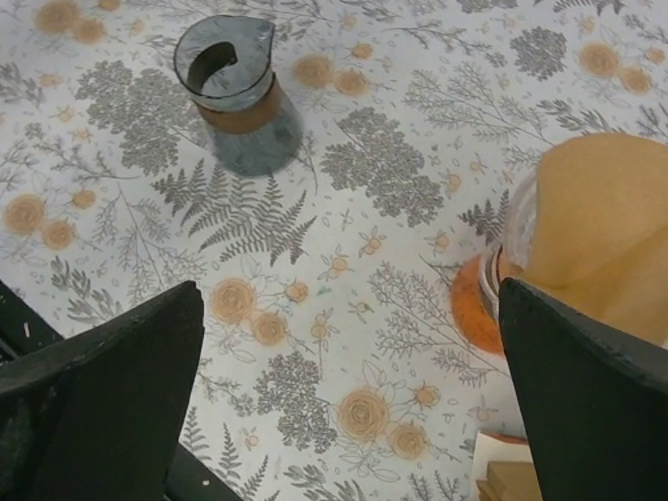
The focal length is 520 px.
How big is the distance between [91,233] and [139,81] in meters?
0.160

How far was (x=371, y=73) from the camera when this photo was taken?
0.511m

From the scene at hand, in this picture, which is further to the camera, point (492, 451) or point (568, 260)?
point (492, 451)

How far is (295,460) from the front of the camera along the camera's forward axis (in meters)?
0.427

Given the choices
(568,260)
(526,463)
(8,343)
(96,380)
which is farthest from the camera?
(8,343)

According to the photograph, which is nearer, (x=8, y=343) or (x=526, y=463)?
(x=526, y=463)

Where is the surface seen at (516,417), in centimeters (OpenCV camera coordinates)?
(14.9, 13.7, 42.5)

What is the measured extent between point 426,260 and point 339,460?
181 millimetres

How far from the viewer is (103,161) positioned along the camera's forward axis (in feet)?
1.644

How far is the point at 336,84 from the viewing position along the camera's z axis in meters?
0.511

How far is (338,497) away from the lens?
418mm

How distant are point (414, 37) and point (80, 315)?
0.411m

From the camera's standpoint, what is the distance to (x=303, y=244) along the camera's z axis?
0.471 m

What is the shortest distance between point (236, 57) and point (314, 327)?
0.228 meters

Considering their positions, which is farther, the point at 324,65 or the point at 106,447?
the point at 324,65

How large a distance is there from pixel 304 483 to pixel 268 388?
7.9 cm

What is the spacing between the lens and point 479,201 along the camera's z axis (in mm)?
473

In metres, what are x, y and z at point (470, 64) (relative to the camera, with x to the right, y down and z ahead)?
(0.136, -0.186, 0.509)

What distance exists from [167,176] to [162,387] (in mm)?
406

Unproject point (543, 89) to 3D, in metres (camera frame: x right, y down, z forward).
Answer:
(0.206, -0.158, 0.499)

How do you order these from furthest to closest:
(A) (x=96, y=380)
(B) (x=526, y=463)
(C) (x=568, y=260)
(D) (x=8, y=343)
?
1. (D) (x=8, y=343)
2. (B) (x=526, y=463)
3. (C) (x=568, y=260)
4. (A) (x=96, y=380)

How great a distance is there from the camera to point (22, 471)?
7.2cm

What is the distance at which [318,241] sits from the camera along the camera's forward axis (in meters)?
0.471
